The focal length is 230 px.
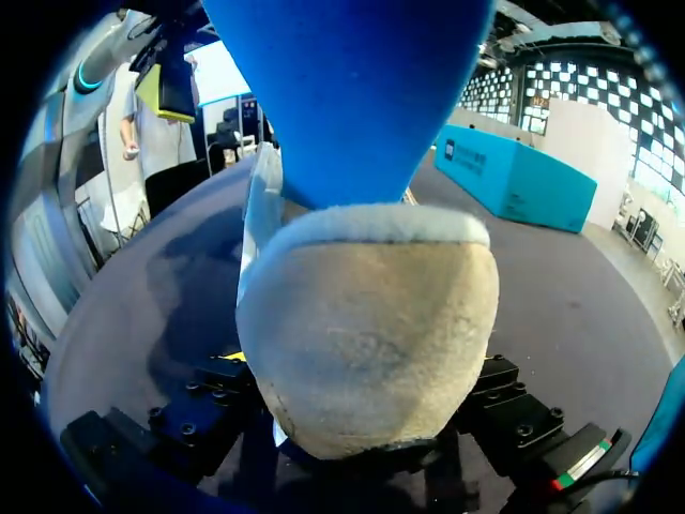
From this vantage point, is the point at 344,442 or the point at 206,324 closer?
the point at 344,442

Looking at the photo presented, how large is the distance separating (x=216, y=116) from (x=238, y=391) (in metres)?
4.36

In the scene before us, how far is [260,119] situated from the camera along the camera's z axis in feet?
12.24

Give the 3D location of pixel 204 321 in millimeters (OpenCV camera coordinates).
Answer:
(-121, 47, 145)

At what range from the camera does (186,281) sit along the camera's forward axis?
0.18m

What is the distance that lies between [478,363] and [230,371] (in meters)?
0.08

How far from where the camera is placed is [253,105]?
348.9 centimetres

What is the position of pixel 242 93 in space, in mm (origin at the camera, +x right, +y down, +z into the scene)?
(-957, -1407, 1292)

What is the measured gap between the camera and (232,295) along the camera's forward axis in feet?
0.56

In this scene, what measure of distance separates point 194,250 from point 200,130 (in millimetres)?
3047

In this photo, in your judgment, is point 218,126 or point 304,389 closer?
point 304,389

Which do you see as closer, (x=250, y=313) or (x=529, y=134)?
(x=250, y=313)

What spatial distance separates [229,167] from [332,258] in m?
0.73

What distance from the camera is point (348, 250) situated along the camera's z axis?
0.05m

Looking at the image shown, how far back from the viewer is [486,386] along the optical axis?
0.200 ft

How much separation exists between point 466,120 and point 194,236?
7.11m

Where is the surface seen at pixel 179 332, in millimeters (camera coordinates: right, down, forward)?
(-142, 55, 132)

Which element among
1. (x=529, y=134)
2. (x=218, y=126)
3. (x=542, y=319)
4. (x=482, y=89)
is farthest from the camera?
(x=482, y=89)

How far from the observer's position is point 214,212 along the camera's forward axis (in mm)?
304

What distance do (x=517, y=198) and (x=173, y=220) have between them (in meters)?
0.59

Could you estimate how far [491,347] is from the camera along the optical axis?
138 millimetres

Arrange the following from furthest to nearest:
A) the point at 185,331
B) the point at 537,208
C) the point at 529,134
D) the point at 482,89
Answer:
the point at 482,89
the point at 529,134
the point at 537,208
the point at 185,331

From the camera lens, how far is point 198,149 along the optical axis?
2.12 m
